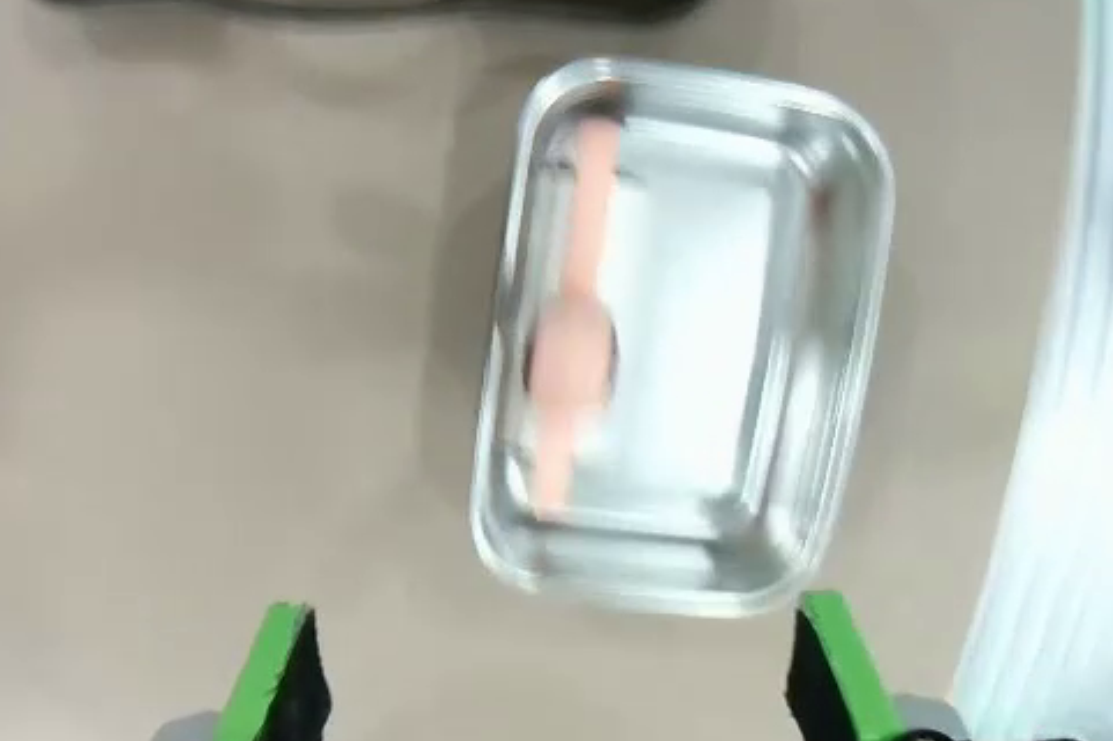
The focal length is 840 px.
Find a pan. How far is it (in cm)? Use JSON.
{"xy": [732, 281], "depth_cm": 32.8}
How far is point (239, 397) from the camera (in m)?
0.33
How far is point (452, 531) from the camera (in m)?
0.35
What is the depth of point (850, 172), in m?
0.29
